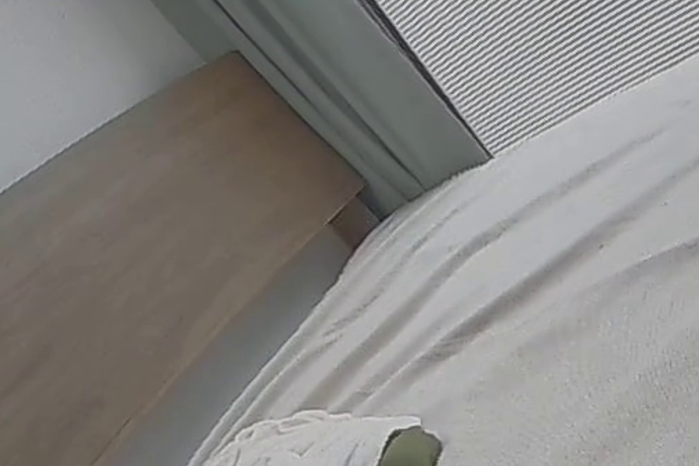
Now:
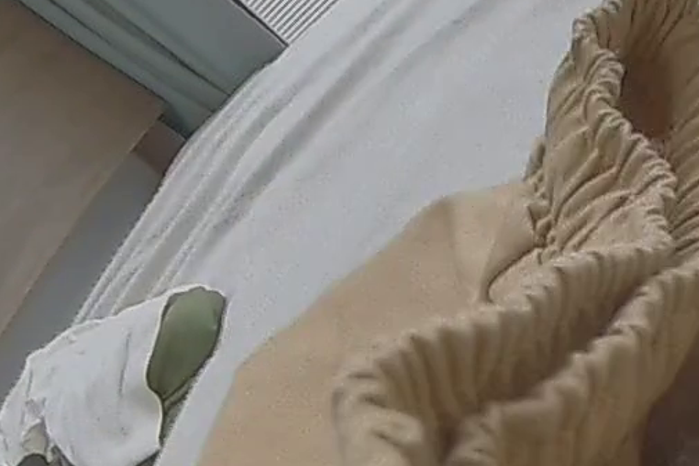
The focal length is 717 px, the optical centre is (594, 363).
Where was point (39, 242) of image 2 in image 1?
[231, 293]
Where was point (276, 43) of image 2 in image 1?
[479, 151]
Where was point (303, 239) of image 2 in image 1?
[527, 419]
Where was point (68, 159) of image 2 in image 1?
[270, 220]
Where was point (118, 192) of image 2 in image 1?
[311, 260]
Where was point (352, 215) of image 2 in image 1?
[581, 419]
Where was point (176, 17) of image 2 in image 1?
[391, 110]
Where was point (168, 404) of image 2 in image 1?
out of view
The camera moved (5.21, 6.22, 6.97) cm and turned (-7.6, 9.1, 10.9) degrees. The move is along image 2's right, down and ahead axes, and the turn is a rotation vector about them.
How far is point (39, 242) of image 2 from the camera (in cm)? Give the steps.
Match in image 1: (231, 293)
Lens distortion: too large to triangulate
Depth by eye ≈ 93.2 cm
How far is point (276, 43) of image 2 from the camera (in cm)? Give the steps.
Match in image 1: (479, 151)
Lens distortion: too large to triangulate
Depth by eye ≈ 115.2 cm
